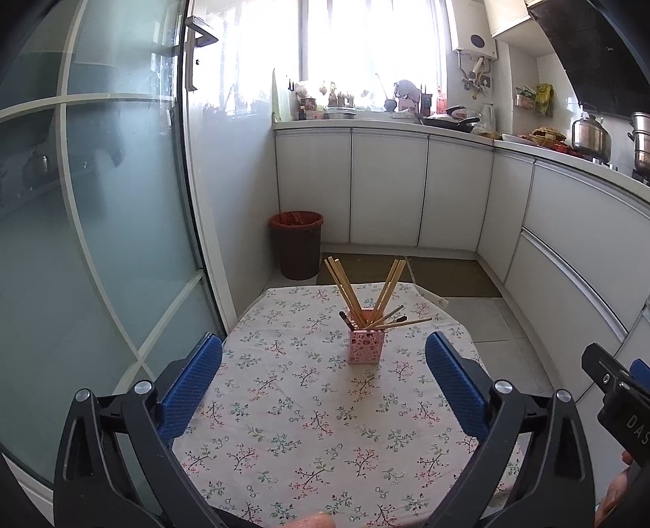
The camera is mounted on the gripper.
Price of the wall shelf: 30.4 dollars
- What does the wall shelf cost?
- The wall shelf costs 30.4 dollars.
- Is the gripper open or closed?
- It is open.
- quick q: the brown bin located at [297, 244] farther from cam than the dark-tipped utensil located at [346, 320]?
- Yes.
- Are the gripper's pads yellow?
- No, they are blue.
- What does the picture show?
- An open gripper with blue pads faces a floral-covered table holding a pink container of sticks, in a kitchen with white cabinets.
